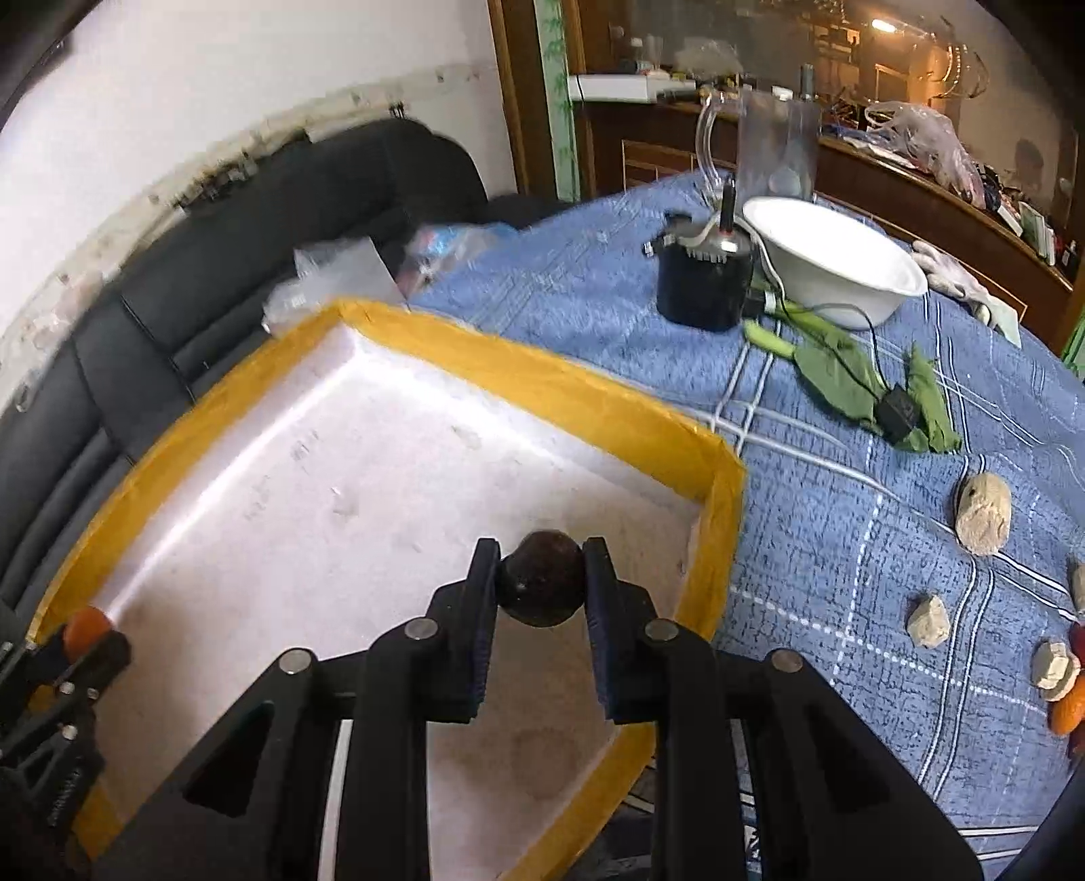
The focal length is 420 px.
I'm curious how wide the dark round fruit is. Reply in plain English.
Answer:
Edge to edge, the dark round fruit spans 2.7 cm.
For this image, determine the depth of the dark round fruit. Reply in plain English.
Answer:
The distance between the lens and the dark round fruit is 10.3 cm.
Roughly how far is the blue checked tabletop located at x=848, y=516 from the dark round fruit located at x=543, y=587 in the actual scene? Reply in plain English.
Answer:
Straight-line distance, the blue checked tabletop to the dark round fruit: 14.1 cm.
